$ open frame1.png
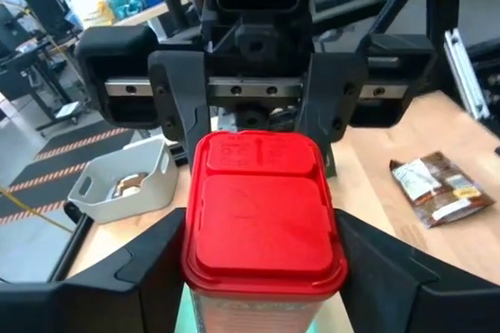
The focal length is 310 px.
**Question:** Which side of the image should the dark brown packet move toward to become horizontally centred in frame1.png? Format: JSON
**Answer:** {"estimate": "left"}

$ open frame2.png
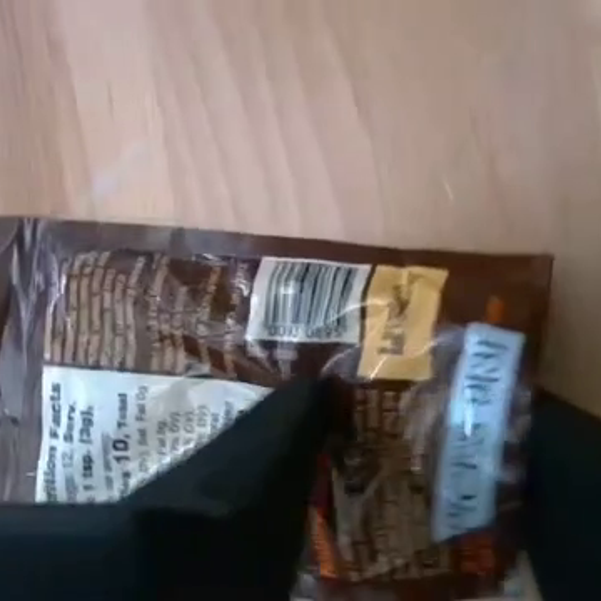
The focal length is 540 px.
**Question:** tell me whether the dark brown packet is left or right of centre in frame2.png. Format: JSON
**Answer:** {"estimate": "left"}

